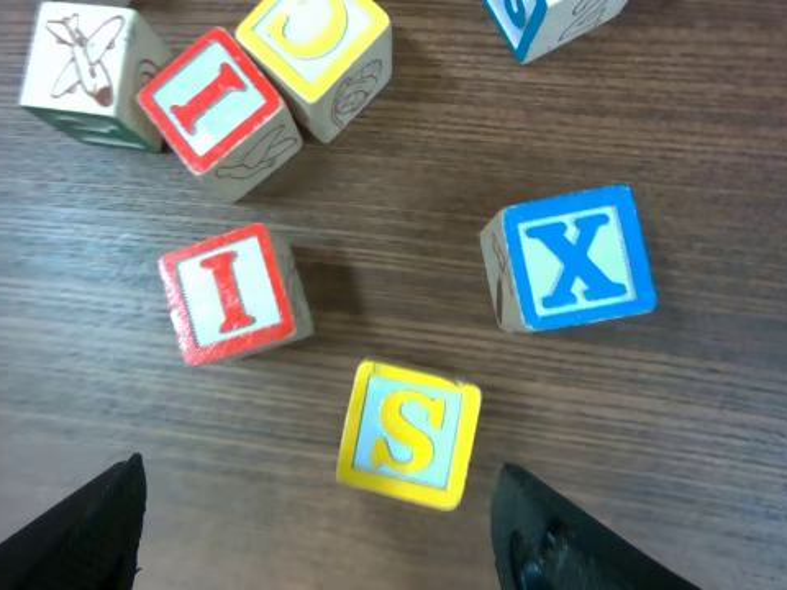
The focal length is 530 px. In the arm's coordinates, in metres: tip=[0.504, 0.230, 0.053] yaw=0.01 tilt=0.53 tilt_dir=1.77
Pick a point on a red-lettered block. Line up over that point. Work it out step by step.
Red-lettered block: at (241, 313)
Where the gripper would land: (332, 451)
Error right in the picture: about -0.023 m
Error up in the picture: about 0.033 m
Picture right, in the arm's axes = (cos(yaw), sin(yaw)) = (cos(0.01), sin(0.01)) = (1.000, 0.010)
Picture up, in the arm's axes = (-sin(yaw), cos(yaw)) = (-0.010, 1.000)
Move = error right * picture right + error up * picture up = -0.023 * (1.000, 0.010) + 0.033 * (-0.010, 1.000) = (-0.023, 0.033) m
Target = tip + move = (0.504, 0.230) + (-0.023, 0.033) = (0.481, 0.263) m
Distance to move = sqrt((-0.023)^2 + 0.033^2) = 0.040 m
Already lined up (within 0.02 m)? 0.040 >= 0.02, so no
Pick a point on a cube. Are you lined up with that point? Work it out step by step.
Cube: at (405, 453)
Where the gripper would land: (332, 451)
Error right in the picture: about 0.017 m
Error up in the picture: about 0.000 m
Picture right, in the arm's axes = (cos(yaw), sin(yaw)) = (cos(0.01), sin(0.01)) = (1.000, 0.010)
Picture up, in the arm's axes = (-sin(yaw), cos(yaw)) = (-0.010, 1.000)
Move = error right * picture right + error up * picture up = 0.017 * (1.000, 0.010) + 0.000 * (-0.010, 1.000) = (0.017, 0.000) m
Target = tip + move = (0.504, 0.230) + (0.017, 0.000) = (0.521, 0.230) m
Distance to move = sqrt(0.017^2 + 0.000^2) = 0.017 m
Lined up (within 0.02 m)? 0.017 < 0.02, so yes
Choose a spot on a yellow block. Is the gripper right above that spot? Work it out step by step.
Yellow block: at (310, 58)
Where the gripper would land: (332, 451)
Error right in the picture: about -0.005 m
Error up in the picture: about 0.097 m
Picture right, in the arm's axes = (cos(yaw), sin(yaw)) = (cos(0.01), sin(0.01)) = (1.000, 0.010)
Picture up, in the arm's axes = (-sin(yaw), cos(yaw)) = (-0.010, 1.000)
Move = error right * picture right + error up * picture up = -0.005 * (1.000, 0.010) + 0.097 * (-0.010, 1.000) = (-0.006, 0.097) m
Target = tip + move = (0.504, 0.230) + (-0.006, 0.097) = (0.498, 0.327) m
Distance to move = sqrt((-0.006)^2 + 0.097^2) = 0.097 m
Lined up (within 0.02 m)? 0.097 >= 0.02, so no
